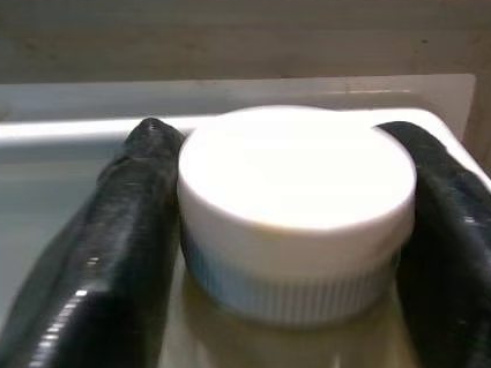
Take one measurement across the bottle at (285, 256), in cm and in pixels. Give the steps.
Real size ≈ 3.2 cm
Endpoints: (185, 256), (396, 256)
Apparent size = 396 - 185 = 211 px
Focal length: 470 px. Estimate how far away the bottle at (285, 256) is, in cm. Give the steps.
Distance from the camera = focal length × real size / apparent size = 470 × 3.2 / 211 = 7.1 cm
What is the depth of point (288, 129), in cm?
8.6
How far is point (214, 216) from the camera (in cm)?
6.6
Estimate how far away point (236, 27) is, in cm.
13.7
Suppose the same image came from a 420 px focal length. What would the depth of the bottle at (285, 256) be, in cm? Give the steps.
Distance from the camera = focal length × real size / apparent size = 420 × 3.2 / 211 = 6.4 cm
